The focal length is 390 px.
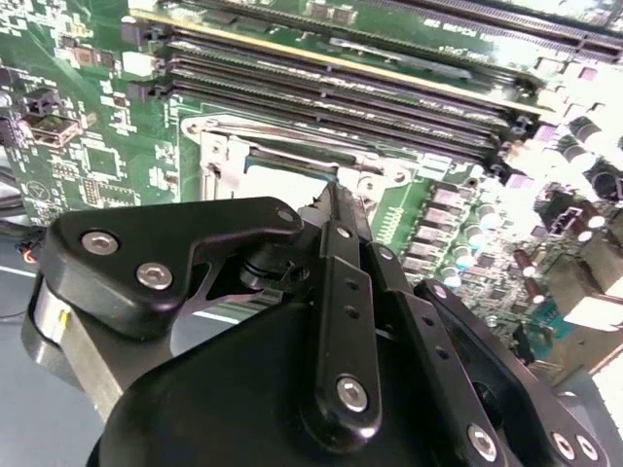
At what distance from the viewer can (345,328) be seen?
75 millimetres

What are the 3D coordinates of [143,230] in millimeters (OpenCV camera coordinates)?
(-35, 0, 80)

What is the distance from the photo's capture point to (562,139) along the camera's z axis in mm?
154

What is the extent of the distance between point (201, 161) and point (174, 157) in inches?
0.60

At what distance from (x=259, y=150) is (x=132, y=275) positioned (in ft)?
0.36

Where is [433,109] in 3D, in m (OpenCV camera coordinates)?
(0.048, -0.048, 0.150)

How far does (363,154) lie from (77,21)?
0.12 metres

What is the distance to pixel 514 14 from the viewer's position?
0.12 meters

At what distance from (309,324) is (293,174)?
99 mm

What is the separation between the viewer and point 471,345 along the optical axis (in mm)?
101

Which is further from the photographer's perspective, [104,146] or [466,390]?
[104,146]

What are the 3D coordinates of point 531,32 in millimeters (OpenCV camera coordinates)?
(72, -65, 124)

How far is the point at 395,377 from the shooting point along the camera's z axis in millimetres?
79

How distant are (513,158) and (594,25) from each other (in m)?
0.05

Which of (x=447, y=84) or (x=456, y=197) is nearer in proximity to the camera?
(x=447, y=84)

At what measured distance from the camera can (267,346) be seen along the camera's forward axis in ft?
0.24

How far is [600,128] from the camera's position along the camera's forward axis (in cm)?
14.5

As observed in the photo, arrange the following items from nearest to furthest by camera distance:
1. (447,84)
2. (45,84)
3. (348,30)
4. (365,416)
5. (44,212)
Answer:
(365,416)
(447,84)
(348,30)
(45,84)
(44,212)

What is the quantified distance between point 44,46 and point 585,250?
254mm

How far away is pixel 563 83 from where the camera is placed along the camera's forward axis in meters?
0.14

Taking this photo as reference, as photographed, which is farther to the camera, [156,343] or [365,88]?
[365,88]

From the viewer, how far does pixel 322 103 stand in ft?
0.51

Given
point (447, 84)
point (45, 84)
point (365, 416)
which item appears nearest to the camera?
point (365, 416)
